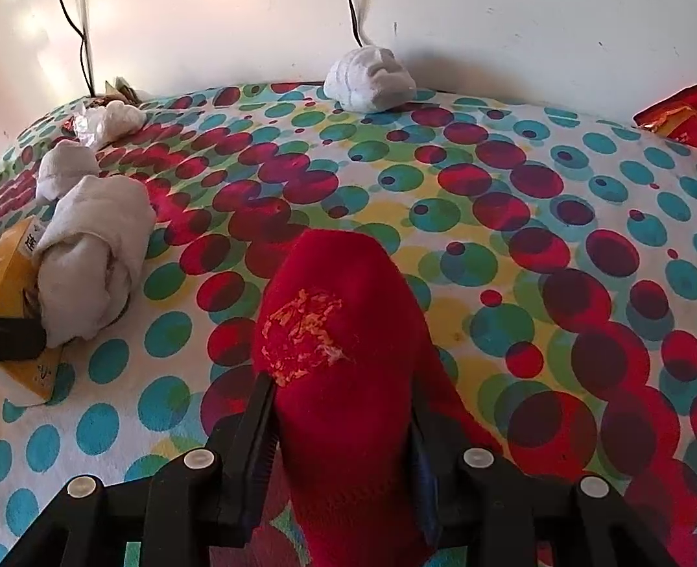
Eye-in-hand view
Query: Tell me how far into the scene the red sock near (336, 359) sits, measured from the camera. (in inches) Roughly is fine.
Result: approximately 4 inches
Query: Hey, which is nearer the camera, the surface at (266, 381) or the surface at (385, 232)?
Result: the surface at (266, 381)
Query: How far is the surface at (579, 265) to the red sock near (336, 359), in inches? Roughly is fine.
Result: approximately 5 inches
Query: How far is the surface at (482, 390) away from the surface at (385, 232), in inches? Roughly is fine.
Result: approximately 3 inches
Query: Guess how far the surface at (579, 265) is from the lens. (in inches) Roughly is fine.
Result: approximately 6 inches
Query: Which is closer to the camera if you compare the surface at (366, 563) and the surface at (482, 390)?
Result: the surface at (366, 563)
